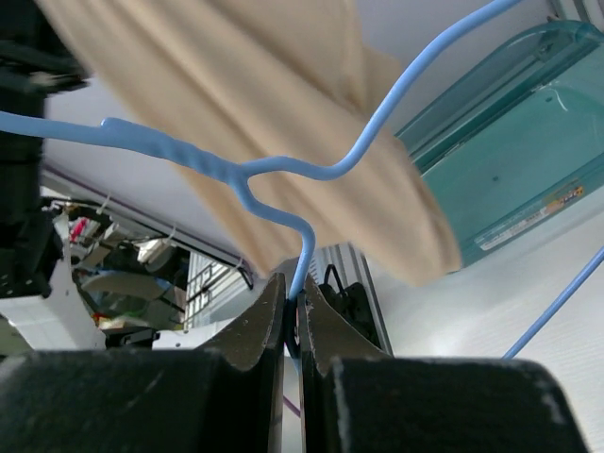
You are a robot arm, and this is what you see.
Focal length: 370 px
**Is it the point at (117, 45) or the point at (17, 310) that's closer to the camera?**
point at (117, 45)

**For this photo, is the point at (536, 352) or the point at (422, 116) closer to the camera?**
point at (536, 352)

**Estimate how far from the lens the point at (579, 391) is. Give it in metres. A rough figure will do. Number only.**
0.37

